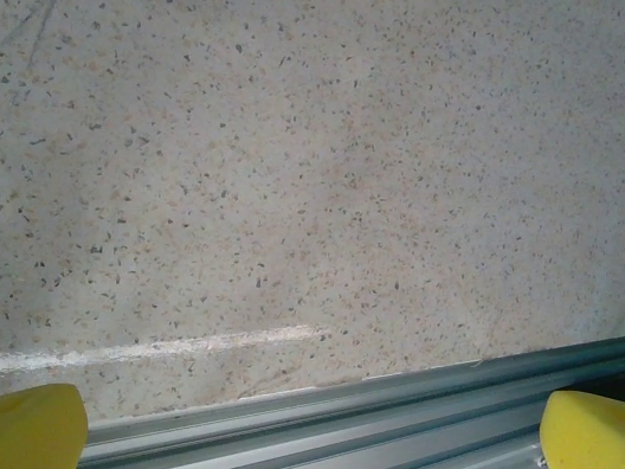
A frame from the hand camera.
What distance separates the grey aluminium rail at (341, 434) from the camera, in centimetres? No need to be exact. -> Roughly 30 cm.
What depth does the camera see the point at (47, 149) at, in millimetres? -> Its depth is about 200 mm.
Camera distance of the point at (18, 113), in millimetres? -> The depth is 193 mm.
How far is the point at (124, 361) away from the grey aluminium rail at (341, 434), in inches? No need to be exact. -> That's roughly 6 in.
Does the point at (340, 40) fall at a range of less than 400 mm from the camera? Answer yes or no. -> Yes.
